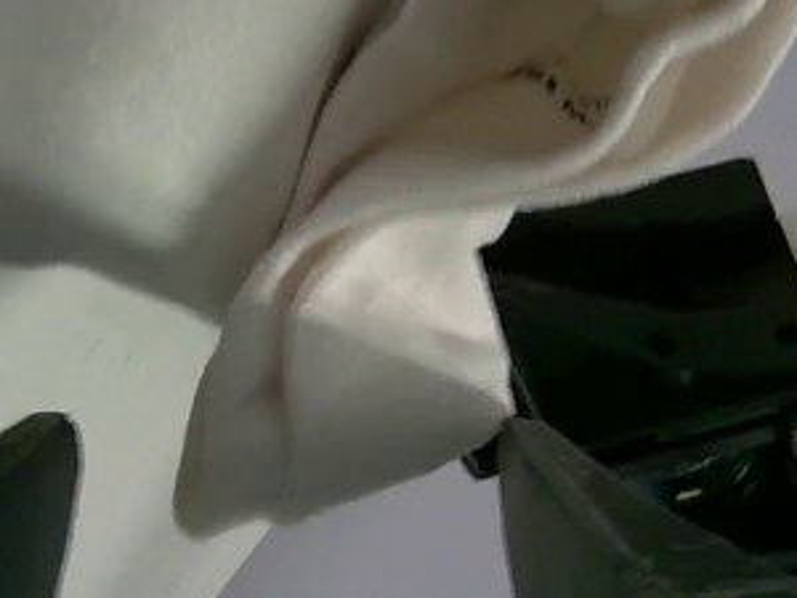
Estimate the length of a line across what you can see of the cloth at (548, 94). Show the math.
Physical size ≈ 3.4 cm
Opposite edges: (391, 13), (681, 164)
Apparent size = √((681 - 391)² + (164 - 13)²) = 327 px
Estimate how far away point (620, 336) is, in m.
0.272
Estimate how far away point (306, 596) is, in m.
0.846
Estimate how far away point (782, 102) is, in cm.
79.9
